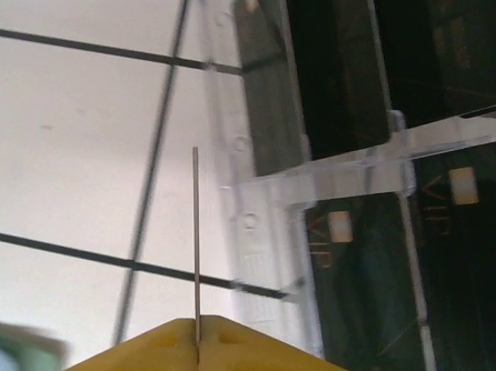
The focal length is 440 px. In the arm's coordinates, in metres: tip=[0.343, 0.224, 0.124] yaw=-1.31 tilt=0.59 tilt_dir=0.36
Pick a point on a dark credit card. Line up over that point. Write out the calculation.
Dark credit card: at (355, 233)
Spot straight below the gripper: (212, 283)
Offset right in the image ~ 0.051 m
Offset up in the image ~ 0.022 m
Image right, in the arm's axes = (cos(yaw), sin(yaw)) = (cos(-1.31), sin(-1.31)) = (0.258, -0.966)
Image up, in the arm's axes = (-sin(yaw), cos(yaw)) = (0.966, 0.258)
Move = offset right * image right + offset up * image up = 0.051 * (0.258, -0.966) + 0.022 * (0.966, 0.258) = (0.034, -0.044) m
Goal = tip + move = (0.343, 0.224) + (0.034, -0.044) = (0.377, 0.180) m
Distance to move = sqrt(0.034**2 + (-0.044)**2) = 0.056 m
Lined up to begin with (within 0.02 m)? 0.056 >= 0.02, so no
